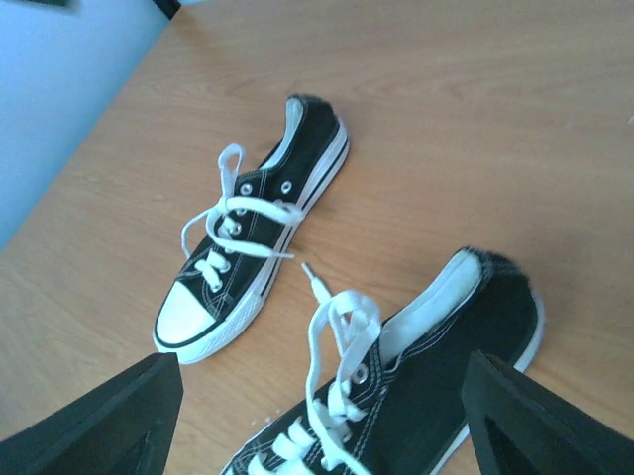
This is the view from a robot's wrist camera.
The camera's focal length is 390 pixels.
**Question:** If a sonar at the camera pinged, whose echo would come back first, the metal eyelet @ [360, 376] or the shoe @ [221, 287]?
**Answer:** the metal eyelet

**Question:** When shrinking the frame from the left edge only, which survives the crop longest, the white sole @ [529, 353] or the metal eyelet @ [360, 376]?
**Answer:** the white sole

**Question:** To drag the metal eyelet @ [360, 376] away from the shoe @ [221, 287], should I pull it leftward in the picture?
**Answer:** no

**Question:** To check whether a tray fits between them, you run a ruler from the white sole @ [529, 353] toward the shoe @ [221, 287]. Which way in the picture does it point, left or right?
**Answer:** left

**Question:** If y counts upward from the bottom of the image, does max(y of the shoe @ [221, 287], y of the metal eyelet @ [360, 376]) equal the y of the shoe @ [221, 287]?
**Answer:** yes

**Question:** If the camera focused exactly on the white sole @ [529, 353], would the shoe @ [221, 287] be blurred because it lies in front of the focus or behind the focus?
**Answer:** behind the focus

